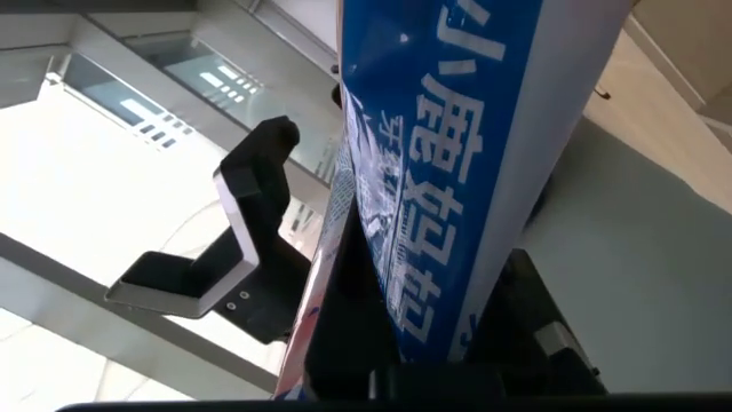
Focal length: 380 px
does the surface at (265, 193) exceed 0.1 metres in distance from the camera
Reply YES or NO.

YES.

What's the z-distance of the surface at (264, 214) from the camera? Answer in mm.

Approximately 264 millimetres.

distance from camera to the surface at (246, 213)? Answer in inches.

Approximately 10.0 inches.

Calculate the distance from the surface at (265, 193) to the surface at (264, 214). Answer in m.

Approximately 0.023 metres.

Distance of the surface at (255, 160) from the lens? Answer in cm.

Approximately 23.9 centimetres.

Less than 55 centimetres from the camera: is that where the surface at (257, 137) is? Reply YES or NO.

YES.

